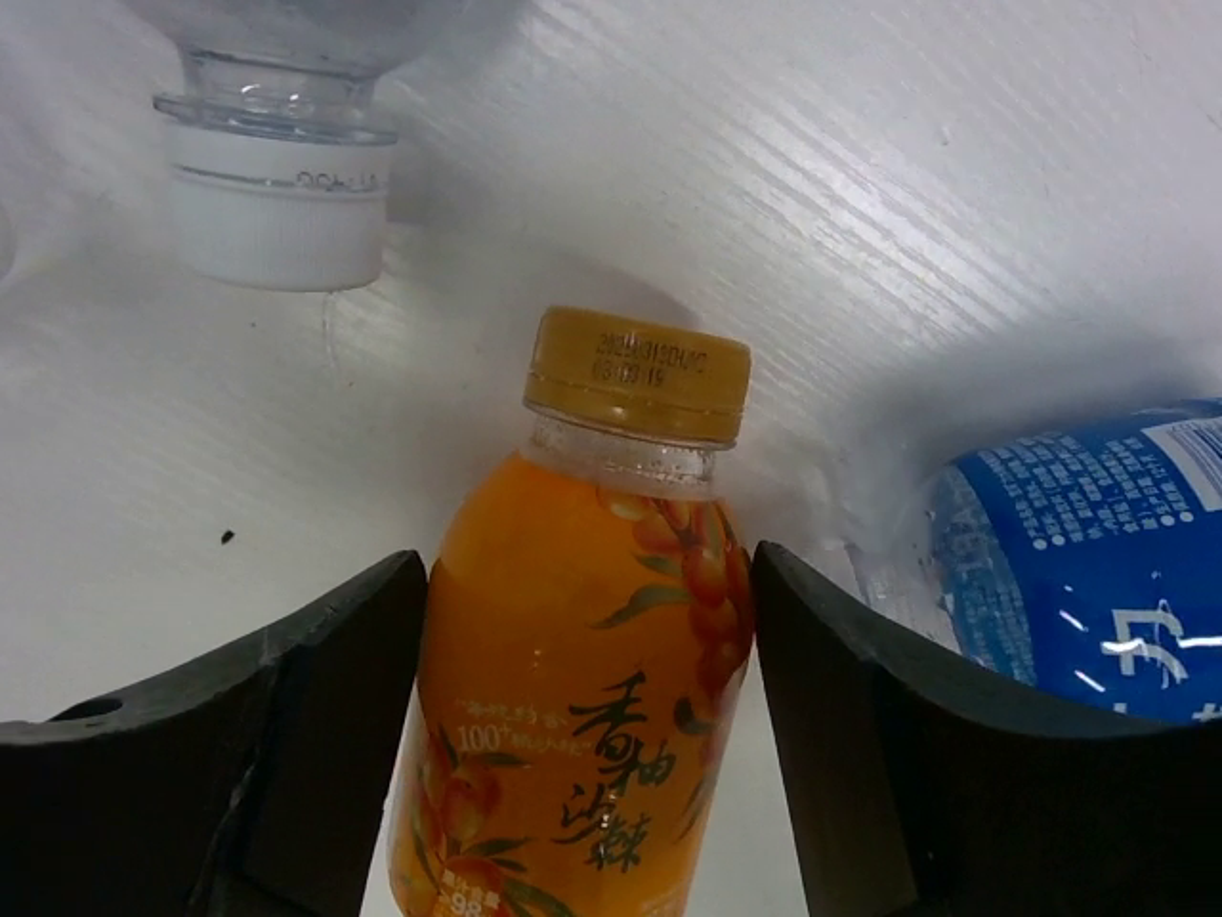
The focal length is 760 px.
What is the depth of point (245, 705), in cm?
7.7
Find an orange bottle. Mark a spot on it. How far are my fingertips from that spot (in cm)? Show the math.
Where the fingertips would meet: pixel (588, 561), depth: about 14.9 cm
Orange bottle: pixel (583, 648), depth: about 11.7 cm
Forward = object depth - fingertip depth = 11.7 - 14.9 = -3.2 cm
Right of the fingertips: about 0.0 cm
Down from the fingertips: about 0.9 cm
Distance = sqrt(forward^2 + right^2 + down^2) = sqrt((-3.2)^2 + 0.0^2 + 0.9^2) = 3.3 cm
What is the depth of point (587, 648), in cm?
11.7
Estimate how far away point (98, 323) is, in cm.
14.9
